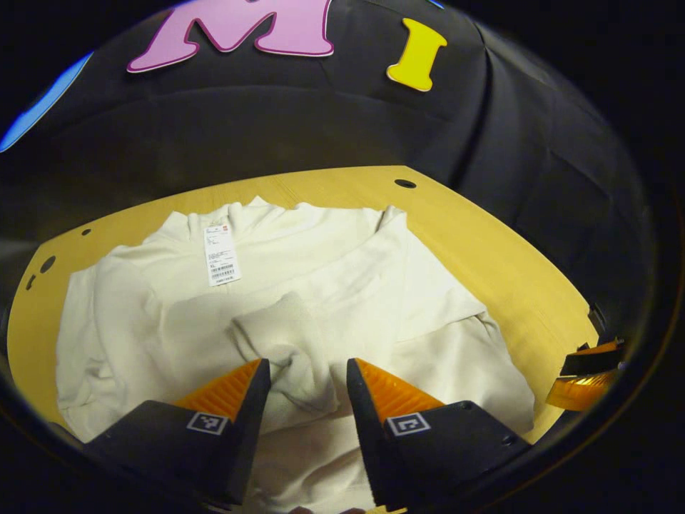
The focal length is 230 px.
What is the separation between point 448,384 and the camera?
157 millimetres

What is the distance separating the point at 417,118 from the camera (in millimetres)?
495

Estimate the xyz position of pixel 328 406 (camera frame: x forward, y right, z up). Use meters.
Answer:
(0.119, -0.005, -0.110)

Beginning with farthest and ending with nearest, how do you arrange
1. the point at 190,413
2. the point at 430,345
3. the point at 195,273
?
the point at 195,273 → the point at 430,345 → the point at 190,413

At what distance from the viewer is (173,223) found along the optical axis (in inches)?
11.04

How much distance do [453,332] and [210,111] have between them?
1.628 ft

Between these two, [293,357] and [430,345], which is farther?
[430,345]

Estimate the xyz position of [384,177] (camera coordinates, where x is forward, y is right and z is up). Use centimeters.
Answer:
(54.1, 11.0, 22.6)

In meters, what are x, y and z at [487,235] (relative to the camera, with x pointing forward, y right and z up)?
(0.398, 0.298, 0.049)

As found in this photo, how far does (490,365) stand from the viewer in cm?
17.4

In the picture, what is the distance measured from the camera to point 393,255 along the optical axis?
10.12 inches

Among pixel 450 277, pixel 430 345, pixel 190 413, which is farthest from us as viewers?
pixel 450 277

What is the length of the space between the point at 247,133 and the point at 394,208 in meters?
0.307

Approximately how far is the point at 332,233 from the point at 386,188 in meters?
0.256

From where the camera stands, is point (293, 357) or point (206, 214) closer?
point (293, 357)

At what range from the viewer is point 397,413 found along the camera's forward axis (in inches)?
2.77

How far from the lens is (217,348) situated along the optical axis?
0.154 m

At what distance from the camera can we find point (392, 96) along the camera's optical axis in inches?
16.02

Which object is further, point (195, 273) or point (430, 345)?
point (195, 273)

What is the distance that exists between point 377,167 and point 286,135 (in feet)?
0.935

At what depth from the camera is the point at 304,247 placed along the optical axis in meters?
0.283

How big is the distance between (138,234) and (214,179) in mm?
206

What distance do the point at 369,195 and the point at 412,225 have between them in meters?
0.125
